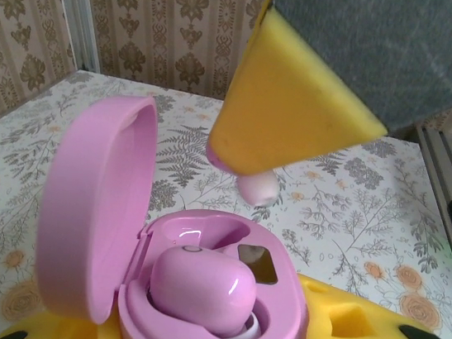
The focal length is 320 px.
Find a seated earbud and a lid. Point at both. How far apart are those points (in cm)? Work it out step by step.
Seated earbud: pixel (201, 286), depth ≈ 5.7 cm
Lid: pixel (97, 193), depth ≈ 4.4 cm
Offset in the image plane ≈ 2.2 cm
Depth offset = 5.7 − 4.4 = 1.3 cm
Straight-line distance = √(offset in the image plane² + depth offset²) = √(2.2² + 1.3²) = 2.6 cm
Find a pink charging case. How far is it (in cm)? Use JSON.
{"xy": [89, 174], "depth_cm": 4.5}
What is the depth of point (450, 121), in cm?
59.0
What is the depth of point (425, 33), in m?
0.061
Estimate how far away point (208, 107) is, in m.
0.623
